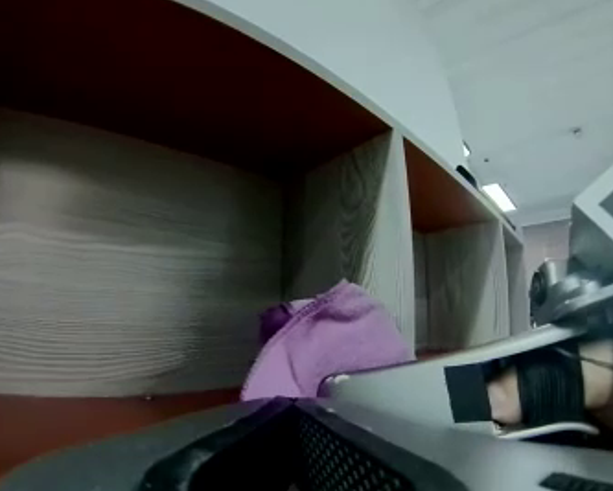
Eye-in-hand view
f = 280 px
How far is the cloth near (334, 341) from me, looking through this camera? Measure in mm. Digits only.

136

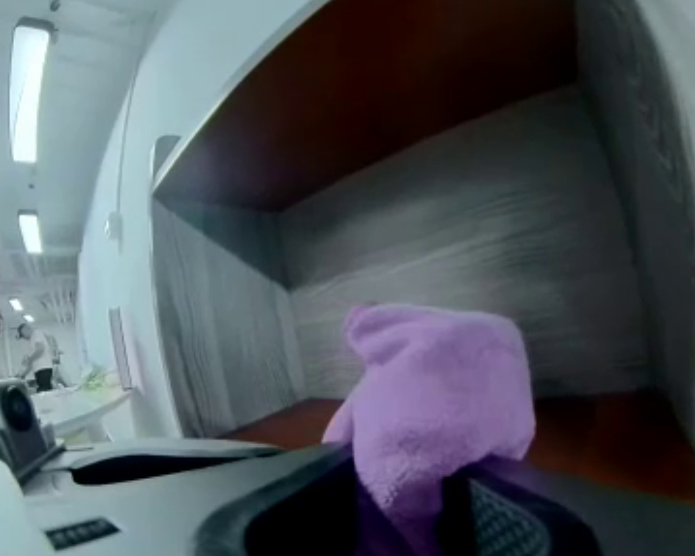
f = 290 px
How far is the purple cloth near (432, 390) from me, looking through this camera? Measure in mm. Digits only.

80

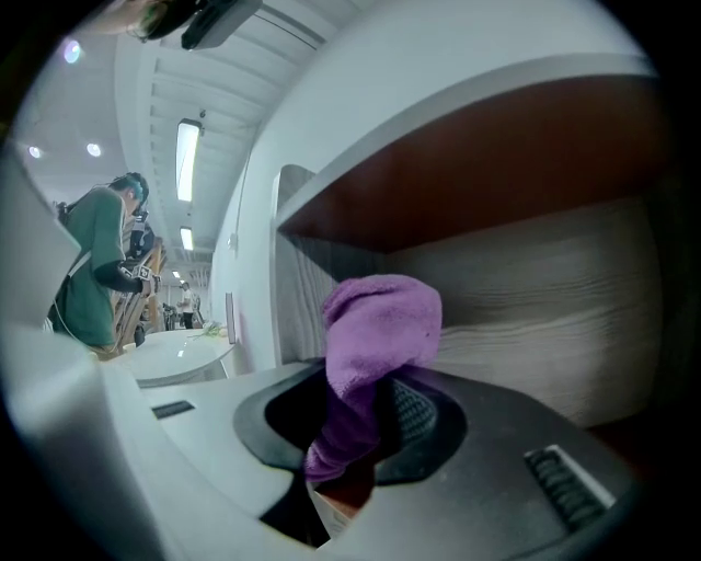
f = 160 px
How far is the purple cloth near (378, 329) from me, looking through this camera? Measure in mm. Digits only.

85

